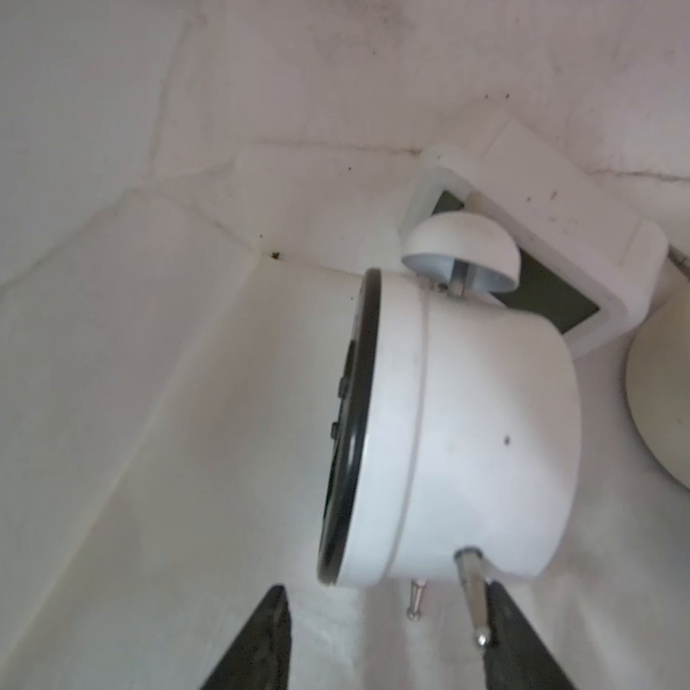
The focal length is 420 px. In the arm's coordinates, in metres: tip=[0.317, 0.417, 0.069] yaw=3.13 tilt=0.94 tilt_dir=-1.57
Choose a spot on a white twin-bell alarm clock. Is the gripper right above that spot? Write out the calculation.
White twin-bell alarm clock: at (473, 436)
Where the gripper would land: (384, 606)
Offset right in the image ≈ 0.019 m
Offset up in the image ≈ 0.030 m
Image right, in the arm's axes = (cos(yaw), sin(yaw)) = (cos(3.13), sin(3.13)) = (-1.000, 0.012)
Image up, in the arm's axes = (-sin(yaw), cos(yaw)) = (-0.012, -1.000)
Move = offset right × image right + offset up × image up = 0.019 × (-1.000, 0.012) + 0.030 × (-0.012, -1.000) = (-0.019, -0.030) m
New position = tip + move = (0.317, 0.417) + (-0.019, -0.030) = (0.298, 0.387) m
Length of the move = √((-0.019)² + (-0.030)²) = 0.036 m
Lined up (within 0.02 m)? 0.036 ≥ 0.02, so no
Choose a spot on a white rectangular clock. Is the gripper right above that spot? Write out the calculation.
White rectangular clock: at (549, 211)
Where the gripper would land: (384, 606)
Offset right in the image ≈ 0.045 m
Offset up in the image ≈ 0.092 m
Image right, in the arm's axes = (cos(yaw), sin(yaw)) = (cos(3.13), sin(3.13)) = (-1.000, 0.012)
Image up, in the arm's axes = (-sin(yaw), cos(yaw)) = (-0.012, -1.000)
Move = offset right × image right + offset up × image up = 0.045 × (-1.000, 0.012) + 0.092 × (-0.012, -1.000) = (-0.046, -0.091) m
New position = tip + move = (0.317, 0.417) + (-0.046, -0.091) = (0.271, 0.326) m
Length of the move = √((-0.046)² + (-0.091)²) = 0.102 m
Lined up (within 0.02 m)? 0.102 ≥ 0.02, so no
